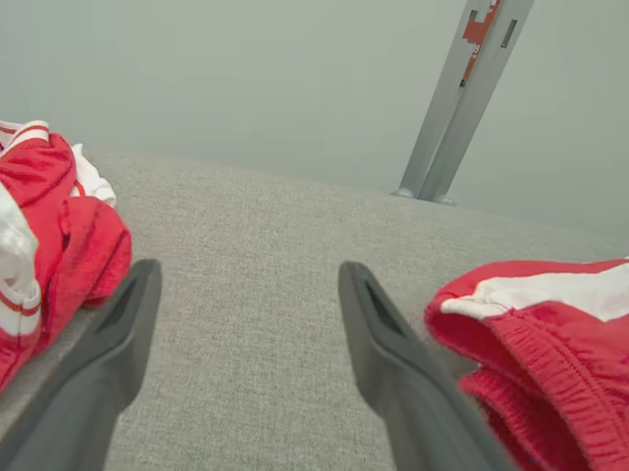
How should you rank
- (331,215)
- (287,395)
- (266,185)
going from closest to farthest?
(287,395), (331,215), (266,185)

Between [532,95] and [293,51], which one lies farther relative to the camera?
[532,95]

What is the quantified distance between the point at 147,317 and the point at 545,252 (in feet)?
1.171

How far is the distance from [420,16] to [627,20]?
25.4 cm

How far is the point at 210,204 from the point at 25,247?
0.618 ft

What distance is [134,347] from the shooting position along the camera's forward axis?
0.079 meters

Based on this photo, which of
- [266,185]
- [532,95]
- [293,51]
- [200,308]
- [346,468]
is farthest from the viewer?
[532,95]

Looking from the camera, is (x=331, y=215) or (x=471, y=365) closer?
(x=471, y=365)

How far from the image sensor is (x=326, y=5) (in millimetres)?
597

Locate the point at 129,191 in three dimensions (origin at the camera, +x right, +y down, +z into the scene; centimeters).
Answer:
(-14.1, -3.4, 32.7)

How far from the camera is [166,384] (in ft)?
0.630

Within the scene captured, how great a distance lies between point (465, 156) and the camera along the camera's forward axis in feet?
2.353

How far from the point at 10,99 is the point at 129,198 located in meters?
0.496

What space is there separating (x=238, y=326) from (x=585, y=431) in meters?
0.148

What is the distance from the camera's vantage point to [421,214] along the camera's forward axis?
39.6 centimetres

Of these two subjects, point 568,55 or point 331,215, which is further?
point 568,55

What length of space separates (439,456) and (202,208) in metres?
0.280

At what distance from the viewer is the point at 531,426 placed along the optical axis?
192 millimetres

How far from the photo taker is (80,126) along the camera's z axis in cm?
66.0

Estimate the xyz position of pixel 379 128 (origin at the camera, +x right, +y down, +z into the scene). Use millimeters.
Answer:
(93, -157, 688)

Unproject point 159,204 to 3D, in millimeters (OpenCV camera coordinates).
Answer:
(-113, -23, 317)

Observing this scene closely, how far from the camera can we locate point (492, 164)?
2.377 feet

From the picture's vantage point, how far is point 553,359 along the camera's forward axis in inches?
7.12
